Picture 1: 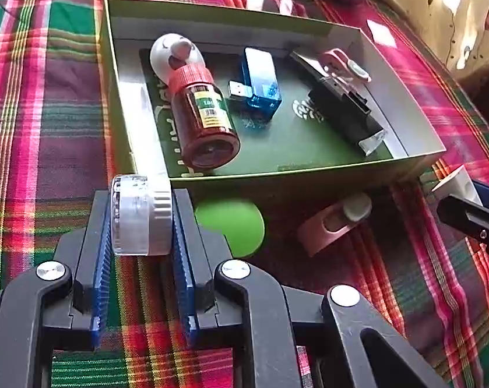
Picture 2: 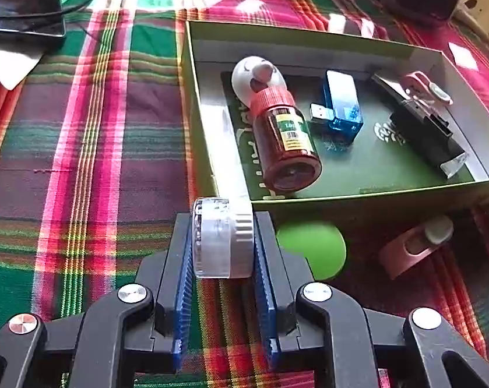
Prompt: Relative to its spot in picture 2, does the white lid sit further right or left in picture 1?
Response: Left.

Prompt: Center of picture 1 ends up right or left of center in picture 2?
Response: Right.

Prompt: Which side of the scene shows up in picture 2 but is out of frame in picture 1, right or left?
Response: Left.

